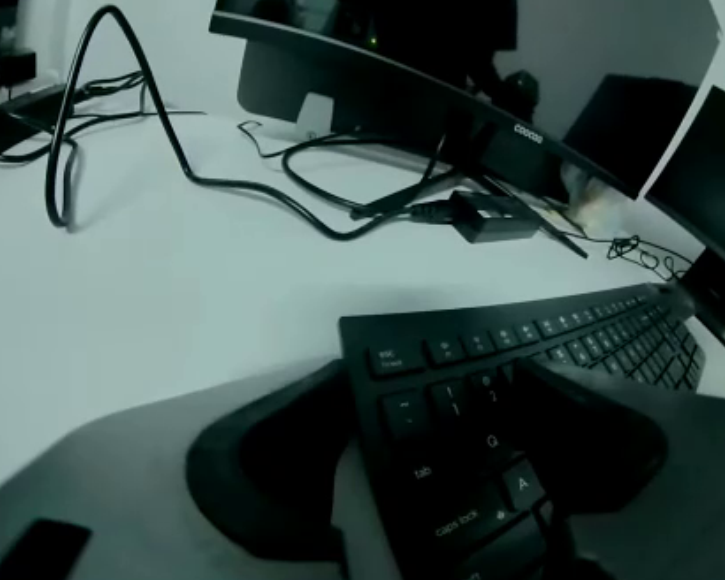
Depth estimate for pixel column 276, row 137, please. Report lengths in mm. A rough figure will do.
274 mm
Tell me the distance from the camera to pixel column 366, row 282. Report lengths in mm. A rough figure will do.
165 mm
Is it pixel column 244, row 71 or pixel column 313, row 7 that's closer to the camera?
pixel column 313, row 7
I'm wondering how far pixel column 234, row 106 is from pixel column 276, row 137. Report lengths in mm. A rough figure will do.
76 mm
